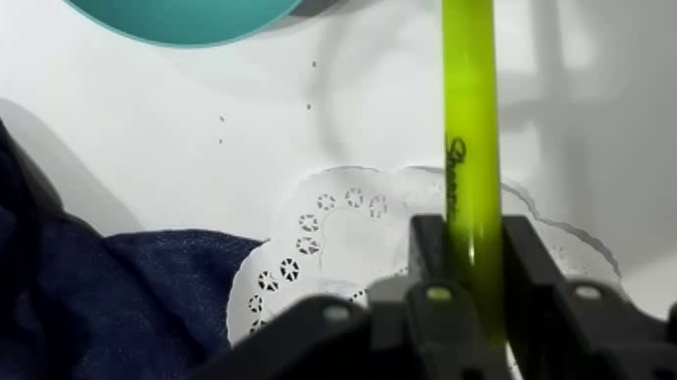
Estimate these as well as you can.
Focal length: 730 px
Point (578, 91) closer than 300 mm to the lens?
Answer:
no
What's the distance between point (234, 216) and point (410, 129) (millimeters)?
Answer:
around 131 mm
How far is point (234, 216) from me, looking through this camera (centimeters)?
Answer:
around 45.9 cm
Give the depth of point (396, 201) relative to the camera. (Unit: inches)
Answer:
around 16.5 in
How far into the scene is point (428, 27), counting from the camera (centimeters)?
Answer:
around 36.8 cm
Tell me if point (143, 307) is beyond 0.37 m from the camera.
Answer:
yes
